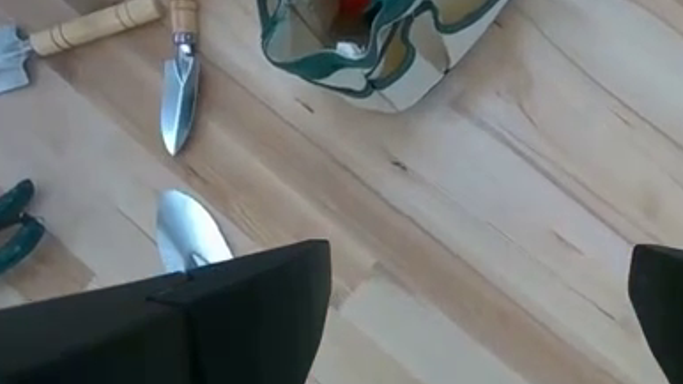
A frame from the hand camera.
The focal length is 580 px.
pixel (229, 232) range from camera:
409 mm
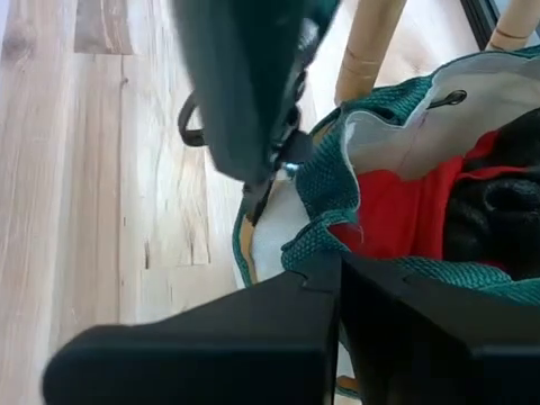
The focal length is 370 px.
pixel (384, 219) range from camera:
153 mm
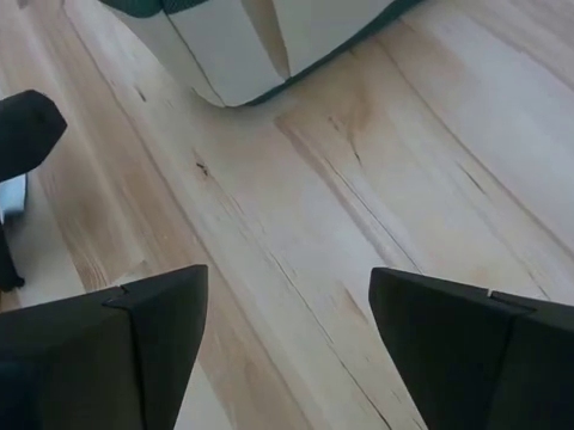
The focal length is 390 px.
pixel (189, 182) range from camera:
238 mm
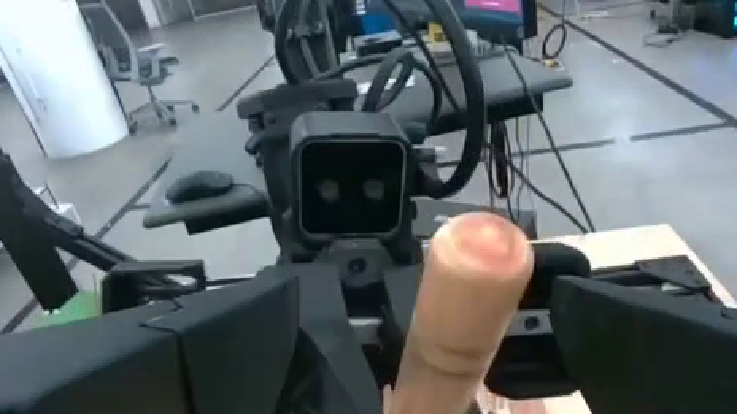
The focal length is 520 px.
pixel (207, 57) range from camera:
5257 mm
